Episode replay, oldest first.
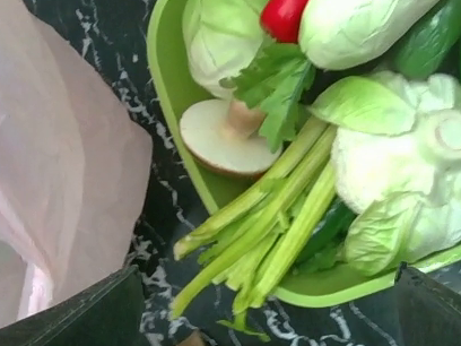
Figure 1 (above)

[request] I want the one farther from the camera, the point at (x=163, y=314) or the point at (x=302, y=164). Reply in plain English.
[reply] That would be the point at (x=163, y=314).
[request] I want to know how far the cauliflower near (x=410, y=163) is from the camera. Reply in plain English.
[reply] It's about 278 millimeters away.
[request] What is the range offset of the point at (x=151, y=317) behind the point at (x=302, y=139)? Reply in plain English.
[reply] The point at (x=151, y=317) is farther by 132 millimeters.
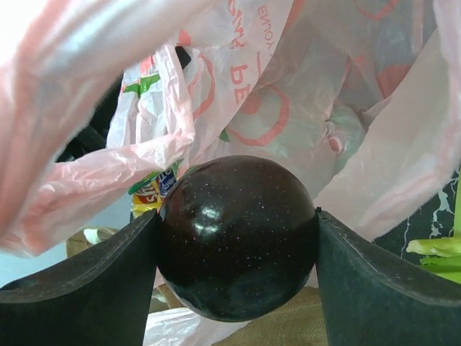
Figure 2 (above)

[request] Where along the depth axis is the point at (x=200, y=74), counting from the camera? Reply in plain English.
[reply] The camera is 216 millimeters from the point at (x=200, y=74).
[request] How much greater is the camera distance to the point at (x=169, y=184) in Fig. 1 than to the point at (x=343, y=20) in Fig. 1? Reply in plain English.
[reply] Roughly 219 millimeters farther from the camera.
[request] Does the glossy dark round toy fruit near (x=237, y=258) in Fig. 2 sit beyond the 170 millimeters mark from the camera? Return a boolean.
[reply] false
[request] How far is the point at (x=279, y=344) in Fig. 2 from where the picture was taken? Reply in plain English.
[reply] Looks like 381 millimeters.
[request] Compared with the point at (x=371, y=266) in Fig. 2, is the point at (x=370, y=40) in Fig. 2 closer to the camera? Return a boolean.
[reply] false
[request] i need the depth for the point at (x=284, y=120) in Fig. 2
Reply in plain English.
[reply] Maybe 375 millimeters.
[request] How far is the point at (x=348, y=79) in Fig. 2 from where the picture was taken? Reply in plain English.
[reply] 359 millimeters, roughly.
